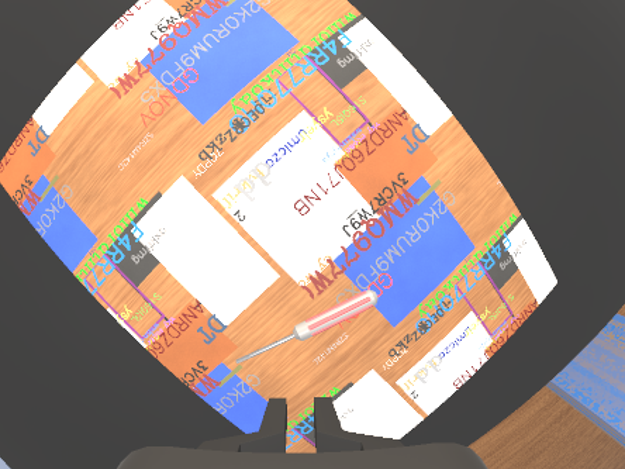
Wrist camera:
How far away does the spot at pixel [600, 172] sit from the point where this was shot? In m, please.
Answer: 0.241m.
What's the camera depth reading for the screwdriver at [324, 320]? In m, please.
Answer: 0.210m.
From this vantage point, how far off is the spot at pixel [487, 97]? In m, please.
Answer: 0.221m.
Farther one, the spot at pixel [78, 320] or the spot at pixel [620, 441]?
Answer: The spot at pixel [620, 441].
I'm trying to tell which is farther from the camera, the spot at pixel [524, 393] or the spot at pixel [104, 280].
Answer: The spot at pixel [524, 393].
